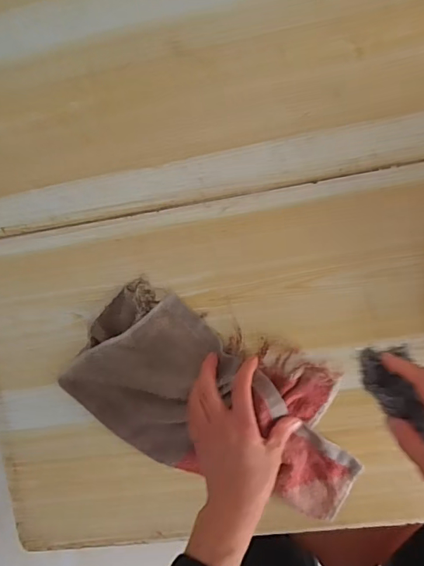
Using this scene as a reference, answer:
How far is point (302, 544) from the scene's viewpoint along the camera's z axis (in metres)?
0.763

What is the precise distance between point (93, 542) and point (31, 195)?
0.447m

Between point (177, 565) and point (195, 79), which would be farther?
point (195, 79)

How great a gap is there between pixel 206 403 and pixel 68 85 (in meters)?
0.394

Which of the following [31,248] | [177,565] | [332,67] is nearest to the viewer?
[177,565]

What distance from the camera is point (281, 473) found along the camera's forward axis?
0.492 meters

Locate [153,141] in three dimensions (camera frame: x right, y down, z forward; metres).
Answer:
(-0.067, -0.162, 0.504)

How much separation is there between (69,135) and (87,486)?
0.439 m

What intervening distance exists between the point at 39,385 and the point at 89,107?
0.342 m

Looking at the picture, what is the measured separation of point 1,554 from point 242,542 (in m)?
1.076

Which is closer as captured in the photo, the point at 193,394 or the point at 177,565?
the point at 177,565

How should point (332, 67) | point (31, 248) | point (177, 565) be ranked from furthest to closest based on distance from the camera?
point (31, 248)
point (332, 67)
point (177, 565)

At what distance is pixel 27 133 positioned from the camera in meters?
0.517

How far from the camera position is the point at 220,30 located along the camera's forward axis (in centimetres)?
48.4

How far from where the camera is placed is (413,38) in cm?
45.9

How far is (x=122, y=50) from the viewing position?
0.494 metres

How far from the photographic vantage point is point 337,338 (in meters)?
0.496

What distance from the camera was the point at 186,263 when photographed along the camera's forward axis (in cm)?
51.1

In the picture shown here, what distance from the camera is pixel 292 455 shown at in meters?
0.492

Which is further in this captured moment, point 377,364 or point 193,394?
point 193,394

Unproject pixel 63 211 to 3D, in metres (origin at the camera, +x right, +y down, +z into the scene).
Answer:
(-0.175, -0.085, 0.522)

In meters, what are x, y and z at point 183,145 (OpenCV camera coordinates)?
(-0.033, -0.158, 0.506)

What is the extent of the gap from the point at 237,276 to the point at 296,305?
75 mm
